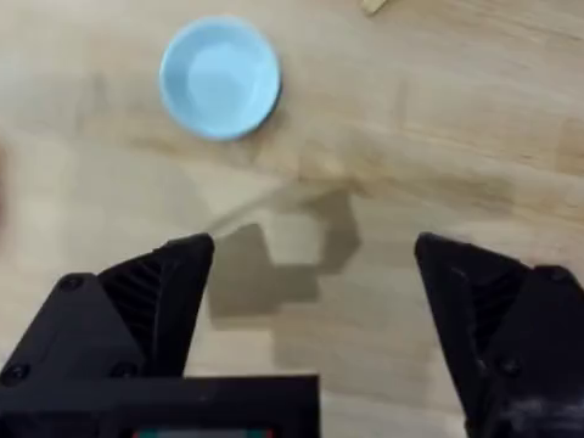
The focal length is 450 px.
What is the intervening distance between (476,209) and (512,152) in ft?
0.162

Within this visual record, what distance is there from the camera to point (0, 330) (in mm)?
304

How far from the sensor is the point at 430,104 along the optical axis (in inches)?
12.18

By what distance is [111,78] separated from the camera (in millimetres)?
305

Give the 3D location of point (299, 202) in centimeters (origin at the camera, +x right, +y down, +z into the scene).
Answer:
(0.6, -1.1, 30.7)

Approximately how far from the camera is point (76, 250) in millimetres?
305

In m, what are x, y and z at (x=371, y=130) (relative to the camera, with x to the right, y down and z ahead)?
(0.056, -0.062, 0.308)

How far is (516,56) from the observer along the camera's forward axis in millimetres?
312

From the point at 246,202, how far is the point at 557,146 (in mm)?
226

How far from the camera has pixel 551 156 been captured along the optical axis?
0.311 metres

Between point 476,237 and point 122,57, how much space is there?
27.5cm

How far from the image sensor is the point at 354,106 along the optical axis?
308 mm

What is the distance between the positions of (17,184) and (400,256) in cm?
26.4

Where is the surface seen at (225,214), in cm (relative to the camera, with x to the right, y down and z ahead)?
(-4.5, -0.3, 30.6)

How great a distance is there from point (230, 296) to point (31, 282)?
13.2cm

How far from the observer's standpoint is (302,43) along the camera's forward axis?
1.011 ft

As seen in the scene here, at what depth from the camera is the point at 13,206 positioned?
304mm

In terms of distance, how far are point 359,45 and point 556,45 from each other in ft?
0.475
